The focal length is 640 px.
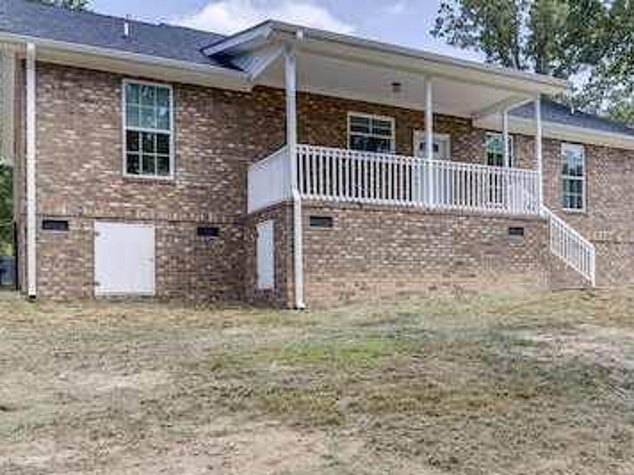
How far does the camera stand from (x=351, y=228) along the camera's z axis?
1071 cm

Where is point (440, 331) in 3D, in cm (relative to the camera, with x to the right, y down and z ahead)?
(145, 109, 727)

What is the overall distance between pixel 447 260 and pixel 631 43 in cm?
1550

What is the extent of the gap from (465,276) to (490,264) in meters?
0.67

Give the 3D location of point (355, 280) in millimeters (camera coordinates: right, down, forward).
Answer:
(664, 718, 10661)

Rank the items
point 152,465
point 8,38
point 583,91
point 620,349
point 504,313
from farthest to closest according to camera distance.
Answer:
point 583,91 → point 8,38 → point 504,313 → point 620,349 → point 152,465

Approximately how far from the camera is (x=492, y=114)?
47.5ft

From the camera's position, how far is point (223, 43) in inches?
489

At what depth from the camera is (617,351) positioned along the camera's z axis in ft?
20.0

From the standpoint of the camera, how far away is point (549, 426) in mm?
3657

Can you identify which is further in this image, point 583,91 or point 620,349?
point 583,91

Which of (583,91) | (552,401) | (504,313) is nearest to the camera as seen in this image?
(552,401)

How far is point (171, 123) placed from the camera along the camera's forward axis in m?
11.9

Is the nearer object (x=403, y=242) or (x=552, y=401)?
(x=552, y=401)

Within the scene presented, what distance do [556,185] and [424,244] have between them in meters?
6.42

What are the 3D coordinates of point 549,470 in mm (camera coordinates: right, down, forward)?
(1120, 1122, 2974)

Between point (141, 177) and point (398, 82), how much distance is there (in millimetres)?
5206

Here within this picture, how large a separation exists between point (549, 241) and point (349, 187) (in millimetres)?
4791

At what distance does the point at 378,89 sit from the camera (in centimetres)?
1313

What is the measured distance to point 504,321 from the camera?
820cm

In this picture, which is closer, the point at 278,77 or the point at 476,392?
the point at 476,392

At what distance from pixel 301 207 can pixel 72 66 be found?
4.71 meters

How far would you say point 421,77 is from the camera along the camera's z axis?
39.6 feet
